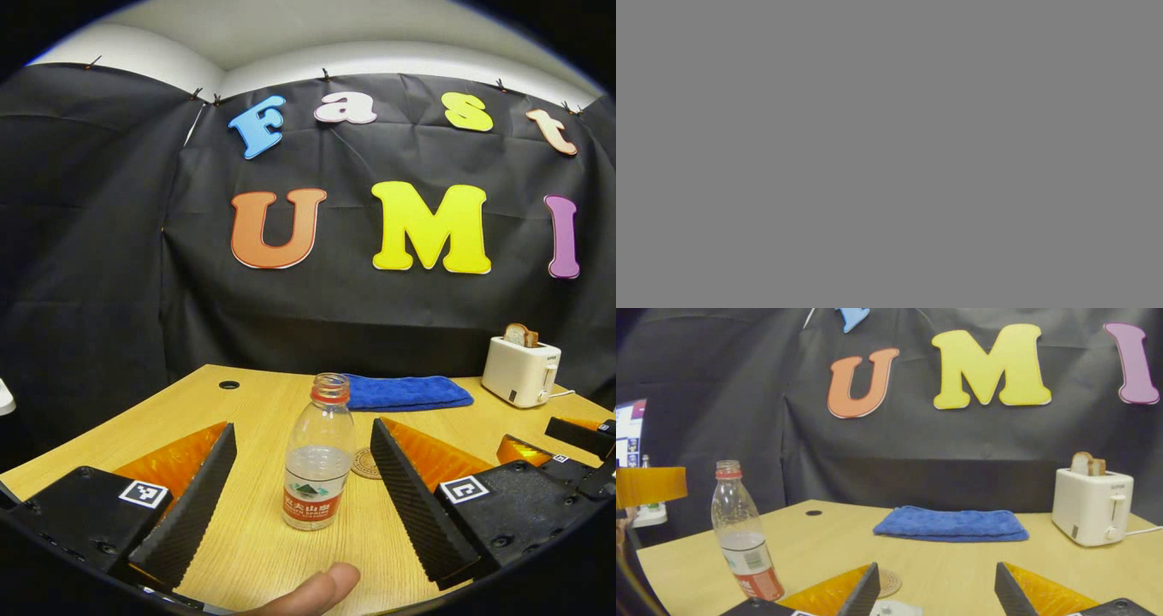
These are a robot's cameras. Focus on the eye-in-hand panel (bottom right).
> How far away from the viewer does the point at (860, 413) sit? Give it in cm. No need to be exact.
92 cm
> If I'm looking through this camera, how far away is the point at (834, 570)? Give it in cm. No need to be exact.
41 cm
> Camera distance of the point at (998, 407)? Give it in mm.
644 mm
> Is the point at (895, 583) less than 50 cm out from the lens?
Yep
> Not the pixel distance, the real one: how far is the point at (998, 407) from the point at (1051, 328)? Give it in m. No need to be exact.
0.36 m
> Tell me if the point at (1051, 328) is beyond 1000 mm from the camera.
Nope
